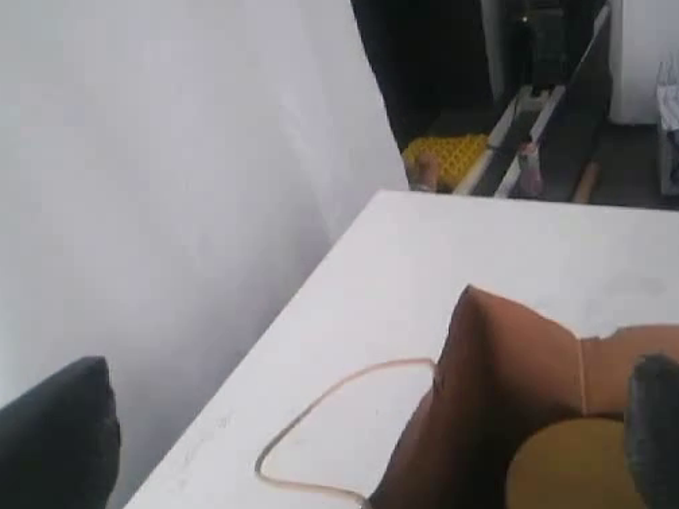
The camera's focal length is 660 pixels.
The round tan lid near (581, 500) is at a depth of 31.2 centimeters.
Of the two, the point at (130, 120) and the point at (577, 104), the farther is the point at (577, 104).
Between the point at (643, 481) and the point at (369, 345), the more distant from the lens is the point at (369, 345).
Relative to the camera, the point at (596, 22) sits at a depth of 261.0 centimeters.
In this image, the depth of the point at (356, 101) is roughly 97.1 centimeters.
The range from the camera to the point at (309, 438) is 64.8 centimeters.
